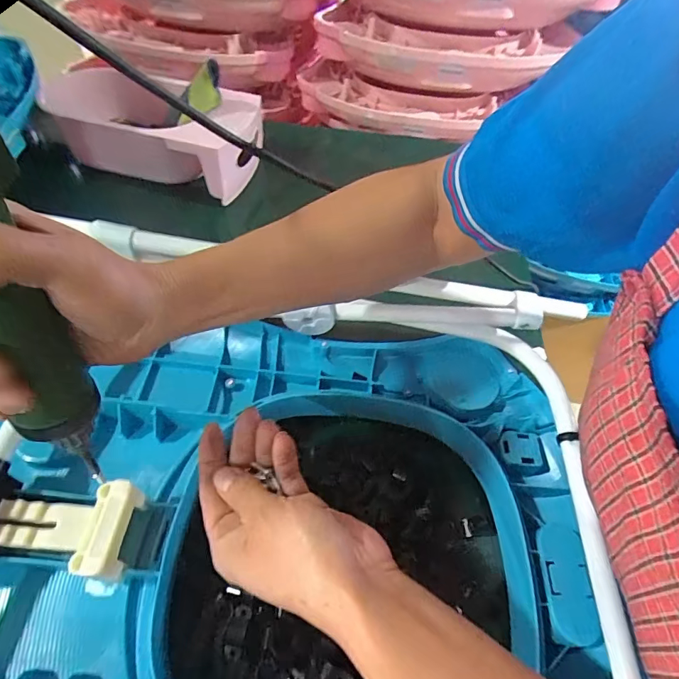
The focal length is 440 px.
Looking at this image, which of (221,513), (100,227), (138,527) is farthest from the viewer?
(100,227)

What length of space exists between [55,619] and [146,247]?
29.5cm

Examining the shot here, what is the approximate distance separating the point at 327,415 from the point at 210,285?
0.225 meters

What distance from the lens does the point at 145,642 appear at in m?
0.294

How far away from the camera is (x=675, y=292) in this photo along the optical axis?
189 mm

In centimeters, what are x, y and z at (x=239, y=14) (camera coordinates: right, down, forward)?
(-18.5, -60.3, 80.9)

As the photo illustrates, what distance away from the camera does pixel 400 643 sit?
7.79 inches

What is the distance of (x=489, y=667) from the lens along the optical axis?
201 mm

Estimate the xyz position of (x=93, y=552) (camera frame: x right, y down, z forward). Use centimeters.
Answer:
(-16.3, 14.2, 29.0)

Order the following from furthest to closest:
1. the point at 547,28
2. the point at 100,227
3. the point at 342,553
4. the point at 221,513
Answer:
1. the point at 547,28
2. the point at 100,227
3. the point at 221,513
4. the point at 342,553

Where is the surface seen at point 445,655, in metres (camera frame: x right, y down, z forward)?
(0.049, 0.145, 0.200)

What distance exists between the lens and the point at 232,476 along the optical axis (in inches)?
10.76

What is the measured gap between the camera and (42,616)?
0.313 m

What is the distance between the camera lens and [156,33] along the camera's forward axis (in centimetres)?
87.5

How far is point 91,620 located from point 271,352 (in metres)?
0.254

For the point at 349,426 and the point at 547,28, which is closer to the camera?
the point at 349,426

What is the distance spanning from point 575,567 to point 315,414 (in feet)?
0.812

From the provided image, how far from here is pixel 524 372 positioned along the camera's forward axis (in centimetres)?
42.1

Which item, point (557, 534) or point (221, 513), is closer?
point (221, 513)

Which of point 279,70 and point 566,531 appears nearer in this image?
point 566,531

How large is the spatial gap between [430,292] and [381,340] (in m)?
0.068

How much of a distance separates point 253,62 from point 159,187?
344 millimetres

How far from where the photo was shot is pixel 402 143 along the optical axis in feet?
2.437
